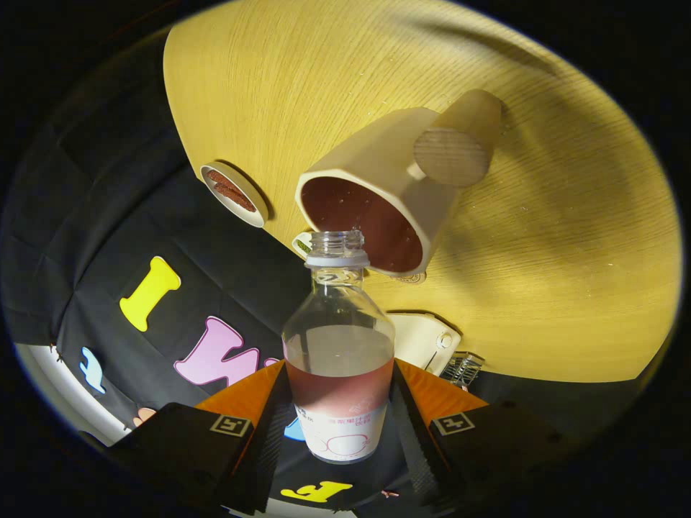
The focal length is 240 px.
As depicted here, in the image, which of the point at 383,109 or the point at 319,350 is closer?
the point at 319,350

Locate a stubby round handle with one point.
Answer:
[456, 147]

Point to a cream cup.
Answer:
[381, 165]

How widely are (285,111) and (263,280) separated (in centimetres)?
58.3

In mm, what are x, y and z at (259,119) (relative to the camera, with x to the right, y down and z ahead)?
(-118, -223, 257)

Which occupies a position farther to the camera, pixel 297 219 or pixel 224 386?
pixel 224 386

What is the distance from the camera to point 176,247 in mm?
654

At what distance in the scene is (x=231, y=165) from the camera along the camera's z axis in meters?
0.41

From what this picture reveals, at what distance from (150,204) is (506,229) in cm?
104.7

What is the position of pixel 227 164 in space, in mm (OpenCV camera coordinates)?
(-246, -229, 412)

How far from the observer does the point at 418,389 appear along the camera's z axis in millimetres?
94

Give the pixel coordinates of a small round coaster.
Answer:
(233, 193)

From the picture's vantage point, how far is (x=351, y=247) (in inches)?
4.33

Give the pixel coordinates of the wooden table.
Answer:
(561,273)

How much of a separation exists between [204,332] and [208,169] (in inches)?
21.48

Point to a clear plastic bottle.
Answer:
(337, 324)

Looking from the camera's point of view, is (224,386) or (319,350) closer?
(319,350)

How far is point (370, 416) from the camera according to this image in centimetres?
10.3

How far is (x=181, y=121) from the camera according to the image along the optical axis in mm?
334

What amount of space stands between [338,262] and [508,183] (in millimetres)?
172

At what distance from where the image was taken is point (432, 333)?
40.6cm

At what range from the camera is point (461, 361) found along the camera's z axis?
0.52 m
